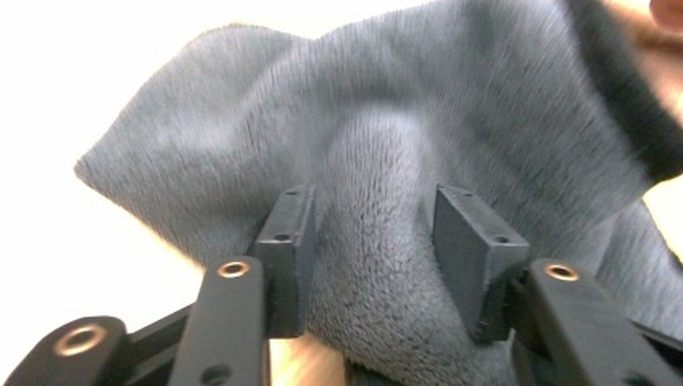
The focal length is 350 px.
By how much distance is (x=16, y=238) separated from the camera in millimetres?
128

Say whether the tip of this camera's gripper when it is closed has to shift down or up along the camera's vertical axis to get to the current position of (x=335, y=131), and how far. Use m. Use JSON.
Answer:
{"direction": "up", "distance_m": 0.031}

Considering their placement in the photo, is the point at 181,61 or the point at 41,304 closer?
the point at 41,304

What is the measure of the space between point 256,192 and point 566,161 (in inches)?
5.27

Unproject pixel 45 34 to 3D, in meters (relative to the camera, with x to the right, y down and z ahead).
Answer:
(-0.151, -0.081, 0.178)

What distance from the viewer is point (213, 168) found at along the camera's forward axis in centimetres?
10.9

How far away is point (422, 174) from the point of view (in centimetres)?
14.4

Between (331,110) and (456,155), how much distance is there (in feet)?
0.218

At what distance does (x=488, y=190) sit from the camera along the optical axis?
15.7cm

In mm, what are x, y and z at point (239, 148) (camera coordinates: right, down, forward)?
(-34, -15, 114)

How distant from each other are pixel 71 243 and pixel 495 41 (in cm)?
19.6

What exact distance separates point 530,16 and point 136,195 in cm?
17.7

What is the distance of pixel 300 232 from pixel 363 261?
27 mm

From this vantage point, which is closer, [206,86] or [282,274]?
[282,274]

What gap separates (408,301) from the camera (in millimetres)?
91

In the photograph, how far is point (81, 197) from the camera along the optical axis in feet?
0.429

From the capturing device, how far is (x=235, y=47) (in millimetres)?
156

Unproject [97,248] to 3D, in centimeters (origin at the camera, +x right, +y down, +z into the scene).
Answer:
(-9.2, 2.1, 13.0)

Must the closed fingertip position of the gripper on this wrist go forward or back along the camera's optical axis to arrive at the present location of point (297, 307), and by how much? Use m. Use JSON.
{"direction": "back", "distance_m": 0.038}

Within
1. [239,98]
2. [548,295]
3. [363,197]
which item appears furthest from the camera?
[239,98]

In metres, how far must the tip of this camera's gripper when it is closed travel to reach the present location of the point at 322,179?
0.022

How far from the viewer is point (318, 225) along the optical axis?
112 mm

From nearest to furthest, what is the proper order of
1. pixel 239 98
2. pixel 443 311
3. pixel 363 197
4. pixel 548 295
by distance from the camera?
pixel 548 295 < pixel 443 311 < pixel 363 197 < pixel 239 98

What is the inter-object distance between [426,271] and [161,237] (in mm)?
84

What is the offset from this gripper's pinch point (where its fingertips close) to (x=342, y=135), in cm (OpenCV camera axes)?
(-0.9, -2.9, 1.5)

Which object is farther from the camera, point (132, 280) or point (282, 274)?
point (132, 280)

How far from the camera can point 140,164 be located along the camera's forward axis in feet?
0.374
